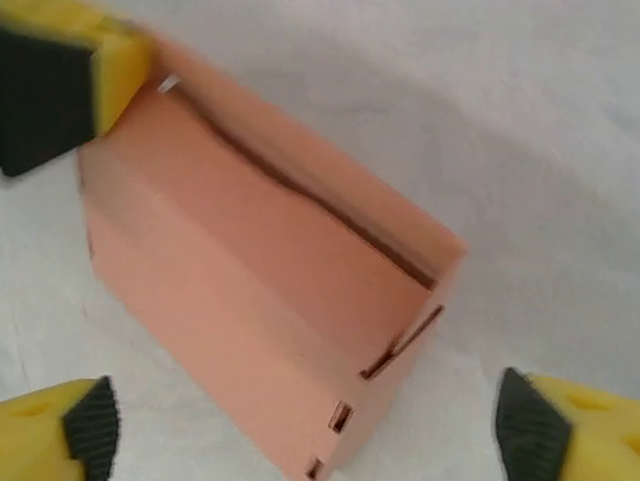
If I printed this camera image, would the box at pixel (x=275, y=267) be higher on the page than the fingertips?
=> Yes
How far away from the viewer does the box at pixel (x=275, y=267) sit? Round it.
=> 17 centimeters
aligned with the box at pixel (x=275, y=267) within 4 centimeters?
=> Yes
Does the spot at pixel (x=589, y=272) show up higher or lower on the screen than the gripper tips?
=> Higher
